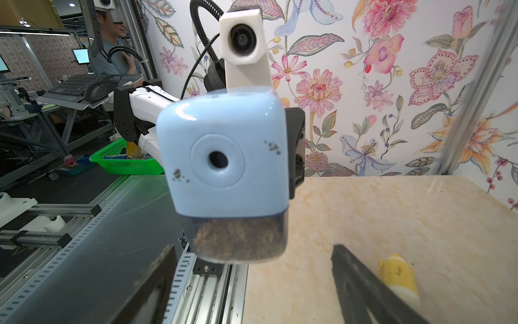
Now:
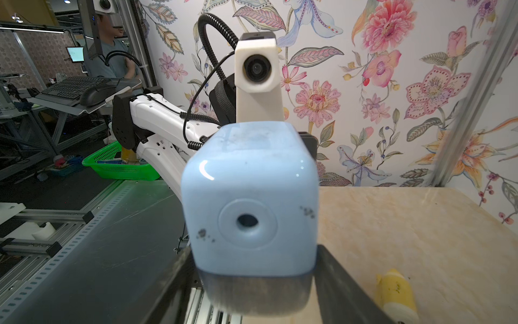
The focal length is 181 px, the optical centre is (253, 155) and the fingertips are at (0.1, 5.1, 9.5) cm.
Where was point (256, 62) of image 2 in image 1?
[241, 32]
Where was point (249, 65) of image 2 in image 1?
[234, 35]
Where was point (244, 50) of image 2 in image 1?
[228, 19]
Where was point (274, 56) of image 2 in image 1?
[258, 26]
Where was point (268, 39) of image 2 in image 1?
[252, 10]
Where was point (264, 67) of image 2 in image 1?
[249, 38]
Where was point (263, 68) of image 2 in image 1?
[248, 39]
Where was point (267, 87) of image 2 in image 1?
[253, 58]
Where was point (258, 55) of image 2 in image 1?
[242, 25]
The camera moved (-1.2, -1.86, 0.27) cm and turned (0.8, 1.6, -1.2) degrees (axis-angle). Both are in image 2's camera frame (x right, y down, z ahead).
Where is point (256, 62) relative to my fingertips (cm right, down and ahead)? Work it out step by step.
In image 1: (241, 32)
Lens distortion: small, but non-square pixels can throw off triangulation
Depth by eye ≈ 12.8 cm
Right of the camera ≈ 0.3 cm
Down from the camera ≈ -6.1 cm
Offset = (right, down, depth) − fingertips = (0.3, -6.1, 12.8) − (0.1, 5.1, 9.5) = (0.2, -11.2, 3.3) cm
Would closing now pinch that exact spot? no
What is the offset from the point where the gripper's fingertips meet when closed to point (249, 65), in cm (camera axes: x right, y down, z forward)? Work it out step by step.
In image 1: (234, 35)
Lens distortion: small, but non-square pixels can throw off triangulation
Depth by eye ≈ 12.9 cm
Right of the camera ≈ -0.3 cm
Down from the camera ≈ -6.0 cm
Offset = (right, down, depth) − fingertips = (-0.3, -6.0, 12.9) − (0.1, 5.1, 9.5) = (-0.4, -11.1, 3.4) cm
Would closing now pinch that exact spot? no
